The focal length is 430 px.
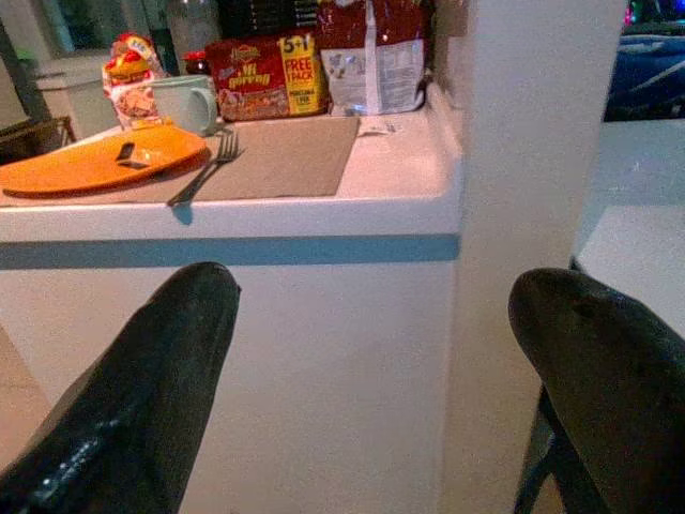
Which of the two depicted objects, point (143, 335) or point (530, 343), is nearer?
point (143, 335)

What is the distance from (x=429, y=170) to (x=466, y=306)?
0.134 meters

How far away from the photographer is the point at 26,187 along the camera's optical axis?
1.468 feet

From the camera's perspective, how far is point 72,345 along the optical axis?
1.719ft

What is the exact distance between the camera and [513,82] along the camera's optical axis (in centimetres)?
30.7

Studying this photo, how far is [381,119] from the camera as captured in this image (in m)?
0.625

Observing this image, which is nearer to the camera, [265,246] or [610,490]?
[610,490]

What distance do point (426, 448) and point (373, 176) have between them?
349mm

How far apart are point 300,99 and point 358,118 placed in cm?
10.9

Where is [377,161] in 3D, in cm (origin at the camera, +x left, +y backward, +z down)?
(-3.7, -45.8, -9.6)

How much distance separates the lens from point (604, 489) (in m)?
0.073

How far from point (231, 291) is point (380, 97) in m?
0.612

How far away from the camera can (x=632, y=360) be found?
6.5 cm

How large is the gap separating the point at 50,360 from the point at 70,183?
0.241m

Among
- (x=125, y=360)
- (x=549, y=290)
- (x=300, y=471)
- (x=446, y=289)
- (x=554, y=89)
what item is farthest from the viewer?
(x=300, y=471)

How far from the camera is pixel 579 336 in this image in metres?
0.077

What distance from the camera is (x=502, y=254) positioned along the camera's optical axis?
37.7 centimetres

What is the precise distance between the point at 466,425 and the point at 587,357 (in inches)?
18.92

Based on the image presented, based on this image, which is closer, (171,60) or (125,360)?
(125,360)

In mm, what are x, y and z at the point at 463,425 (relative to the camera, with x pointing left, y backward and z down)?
(-142, -507, 204)

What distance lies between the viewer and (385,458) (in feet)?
1.845

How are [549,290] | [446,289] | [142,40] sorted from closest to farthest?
1. [549,290]
2. [446,289]
3. [142,40]

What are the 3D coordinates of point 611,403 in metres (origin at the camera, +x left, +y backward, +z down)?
(-0.043, -0.069, 0.024)
